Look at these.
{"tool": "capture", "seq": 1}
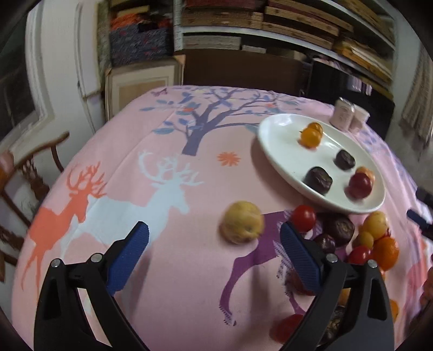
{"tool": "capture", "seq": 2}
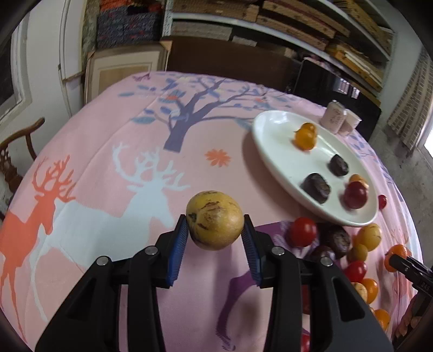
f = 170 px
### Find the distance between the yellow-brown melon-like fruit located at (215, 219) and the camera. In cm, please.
About 9.5 cm.

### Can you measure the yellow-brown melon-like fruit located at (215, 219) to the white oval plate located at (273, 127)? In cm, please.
About 23.7 cm.

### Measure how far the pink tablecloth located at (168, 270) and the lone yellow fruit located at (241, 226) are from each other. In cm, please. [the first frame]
About 7.9 cm.

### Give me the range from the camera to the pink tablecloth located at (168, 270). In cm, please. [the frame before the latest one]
About 13.2 cm.

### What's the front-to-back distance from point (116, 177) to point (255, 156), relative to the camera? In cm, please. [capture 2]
About 7.2 cm.

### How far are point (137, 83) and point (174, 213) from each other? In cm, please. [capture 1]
About 119.1 cm.

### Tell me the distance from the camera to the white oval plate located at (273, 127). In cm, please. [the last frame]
About 27.3 cm.

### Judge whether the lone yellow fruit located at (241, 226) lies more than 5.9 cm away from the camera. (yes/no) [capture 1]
Yes.

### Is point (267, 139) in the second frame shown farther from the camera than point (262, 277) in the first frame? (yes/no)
Yes.

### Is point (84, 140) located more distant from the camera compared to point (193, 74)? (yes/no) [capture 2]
No.

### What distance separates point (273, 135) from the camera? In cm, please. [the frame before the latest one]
About 27.5 cm.

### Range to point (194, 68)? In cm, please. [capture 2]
About 90.3 cm.

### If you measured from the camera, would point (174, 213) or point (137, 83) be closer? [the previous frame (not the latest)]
Point (174, 213).

